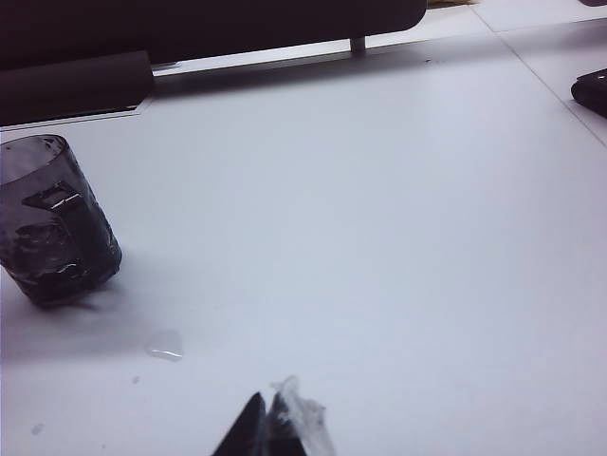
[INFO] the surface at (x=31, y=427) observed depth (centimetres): 23.4
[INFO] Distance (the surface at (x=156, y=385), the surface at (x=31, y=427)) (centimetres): 6.8
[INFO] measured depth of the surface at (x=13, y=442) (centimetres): 22.8
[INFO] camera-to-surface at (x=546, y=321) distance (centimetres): 24.1
